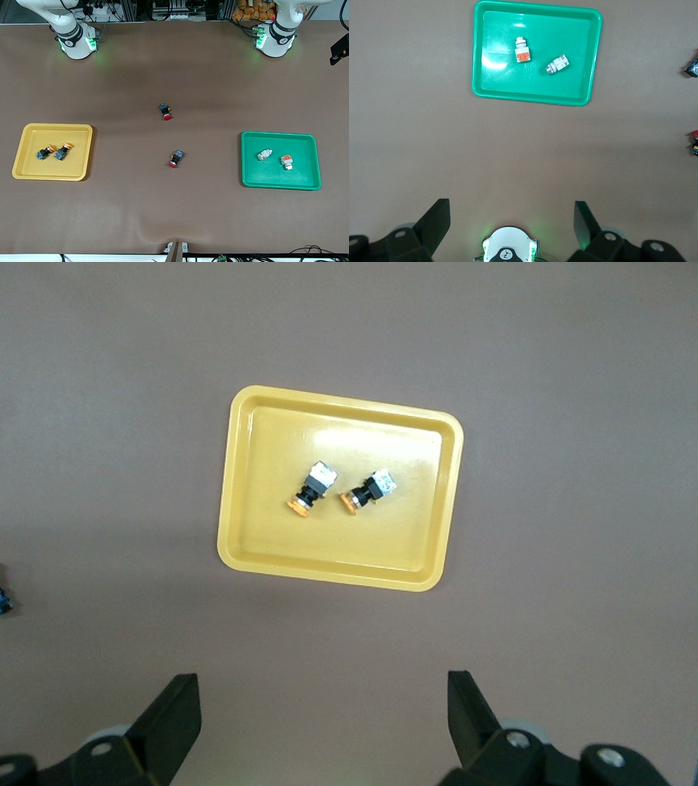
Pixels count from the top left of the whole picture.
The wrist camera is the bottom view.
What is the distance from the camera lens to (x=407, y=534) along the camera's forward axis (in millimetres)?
646

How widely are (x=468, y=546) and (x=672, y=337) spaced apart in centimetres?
43.4

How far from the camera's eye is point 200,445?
0.621 metres

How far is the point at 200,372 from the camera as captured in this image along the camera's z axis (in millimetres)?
610

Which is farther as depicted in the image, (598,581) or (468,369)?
(598,581)

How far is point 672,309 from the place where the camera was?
622 mm

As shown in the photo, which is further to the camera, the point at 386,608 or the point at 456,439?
the point at 386,608

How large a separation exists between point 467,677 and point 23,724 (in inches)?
31.38

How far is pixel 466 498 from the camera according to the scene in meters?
0.642

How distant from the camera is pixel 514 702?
2.225 feet

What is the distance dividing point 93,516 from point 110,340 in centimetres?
25.6

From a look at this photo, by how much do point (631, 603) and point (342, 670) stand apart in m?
0.473

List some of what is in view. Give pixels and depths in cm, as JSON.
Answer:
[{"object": "yellow tray", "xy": [329, 577], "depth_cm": 62.1}]

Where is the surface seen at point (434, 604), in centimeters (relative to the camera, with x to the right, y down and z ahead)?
(12.9, 12.2, 65.7)

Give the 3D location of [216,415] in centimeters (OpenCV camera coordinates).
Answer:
(-19.8, -16.2, 61.7)

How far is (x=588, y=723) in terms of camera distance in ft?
2.251

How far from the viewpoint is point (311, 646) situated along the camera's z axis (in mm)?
657
